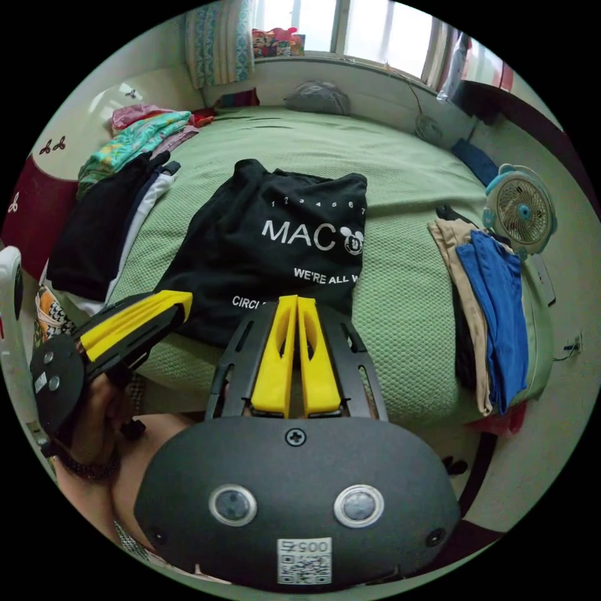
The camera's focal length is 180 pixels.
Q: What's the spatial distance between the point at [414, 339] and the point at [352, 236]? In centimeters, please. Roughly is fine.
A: 17 centimeters
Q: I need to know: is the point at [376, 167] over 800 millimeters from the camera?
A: no
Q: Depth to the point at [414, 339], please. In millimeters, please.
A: 210 millimeters
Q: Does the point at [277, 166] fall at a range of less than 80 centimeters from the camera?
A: yes
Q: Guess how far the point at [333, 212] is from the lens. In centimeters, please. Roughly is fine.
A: 24 centimeters
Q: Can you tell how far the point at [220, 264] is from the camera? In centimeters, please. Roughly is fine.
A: 22 centimeters
